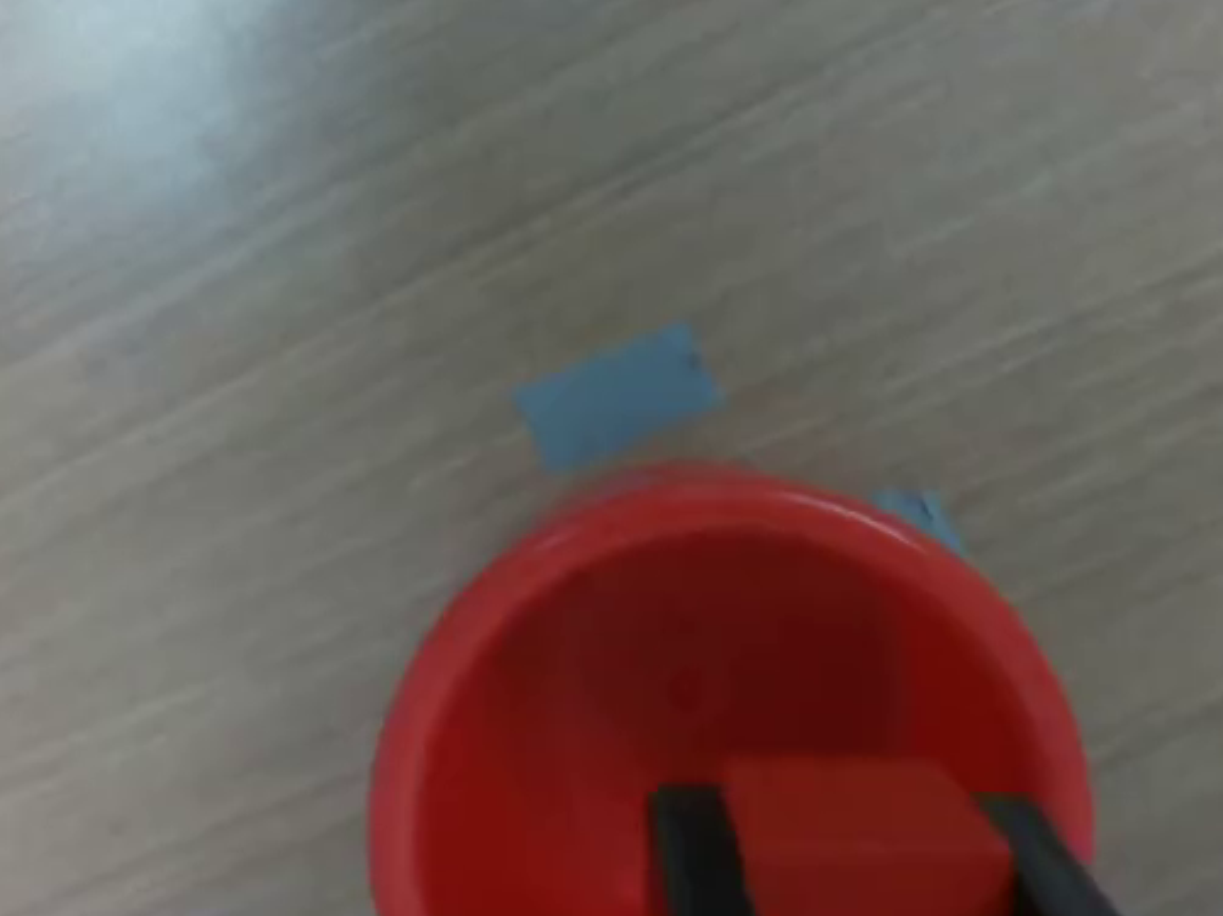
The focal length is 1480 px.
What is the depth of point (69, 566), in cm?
27.2
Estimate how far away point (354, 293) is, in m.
0.266
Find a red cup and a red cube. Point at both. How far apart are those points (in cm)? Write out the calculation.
Red cup: at (724, 715), depth ≈ 26.4 cm
Red cube: at (846, 851), depth ≈ 13.5 cm
Offset in the image plane ≈ 1.9 cm
Depth offset = 26.4 - 13.5 = 12.9 cm
Total distance = sqrt(offset in the image plane^2 + depth offset^2) = sqrt(1.9^2 + 12.9^2) = 13.0 cm
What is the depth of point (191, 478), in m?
0.270
